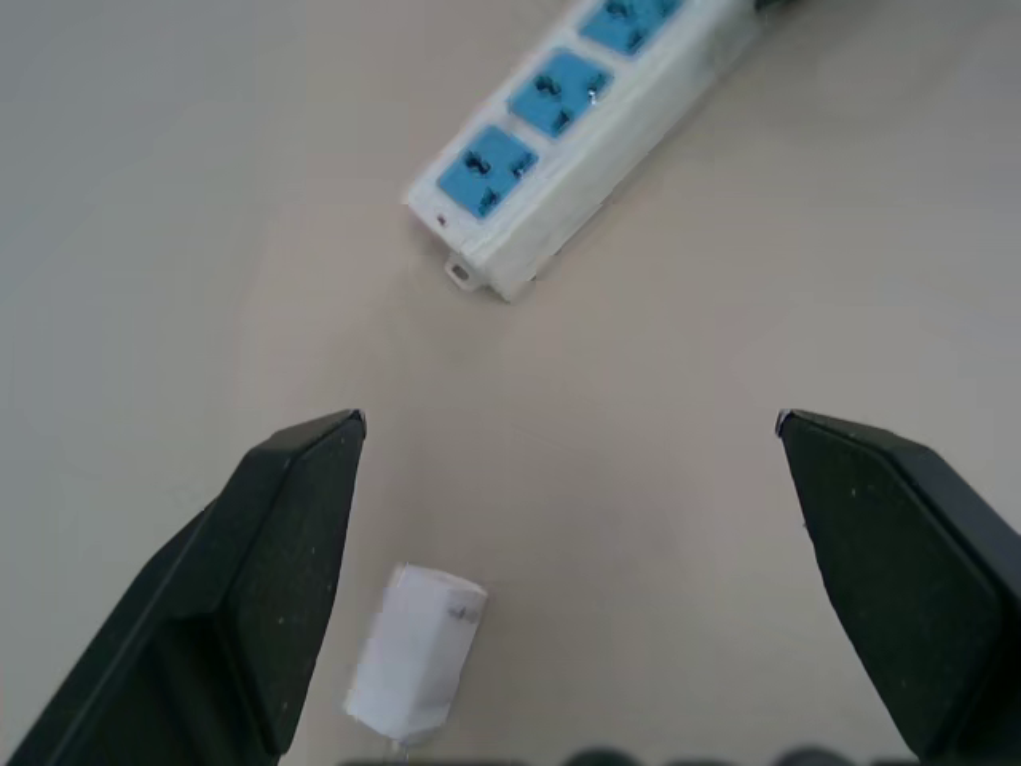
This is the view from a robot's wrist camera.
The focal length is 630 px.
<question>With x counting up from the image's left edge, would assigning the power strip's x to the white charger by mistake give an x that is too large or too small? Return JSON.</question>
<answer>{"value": "too large"}</answer>
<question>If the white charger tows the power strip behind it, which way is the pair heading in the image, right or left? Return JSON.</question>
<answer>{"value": "left"}</answer>
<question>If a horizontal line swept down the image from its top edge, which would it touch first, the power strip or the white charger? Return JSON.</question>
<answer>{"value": "the power strip"}</answer>
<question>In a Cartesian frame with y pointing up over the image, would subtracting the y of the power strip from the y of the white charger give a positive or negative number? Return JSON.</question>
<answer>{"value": "negative"}</answer>
